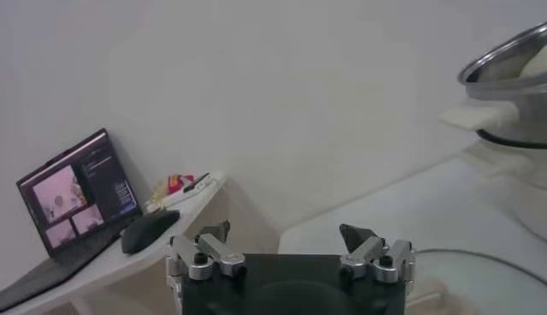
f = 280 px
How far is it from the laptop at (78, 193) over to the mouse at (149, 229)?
approximately 17.9 inches
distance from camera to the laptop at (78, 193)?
approximately 30.2 inches
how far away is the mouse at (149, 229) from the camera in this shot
approximately 18.1 inches
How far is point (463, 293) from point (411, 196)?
approximately 10.0 inches
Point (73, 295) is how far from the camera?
approximately 17.5 inches
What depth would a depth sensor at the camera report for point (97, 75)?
approximately 27.8 inches
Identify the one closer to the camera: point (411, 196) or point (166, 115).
point (411, 196)
